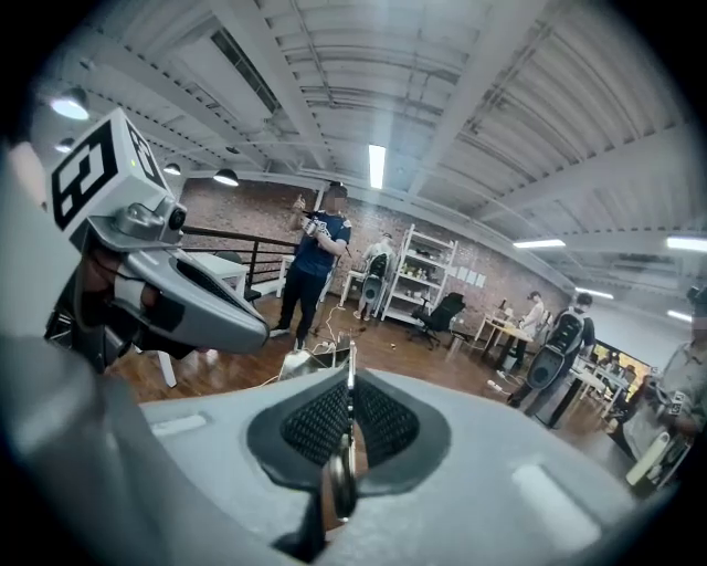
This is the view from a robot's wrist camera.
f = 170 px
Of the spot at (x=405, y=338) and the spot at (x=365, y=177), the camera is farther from the spot at (x=365, y=177).
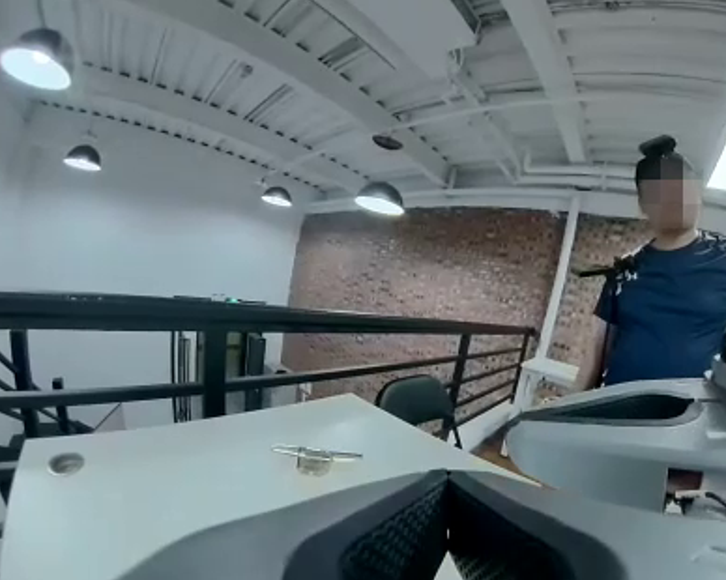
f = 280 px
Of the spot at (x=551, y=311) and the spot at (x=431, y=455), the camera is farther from the spot at (x=551, y=311).
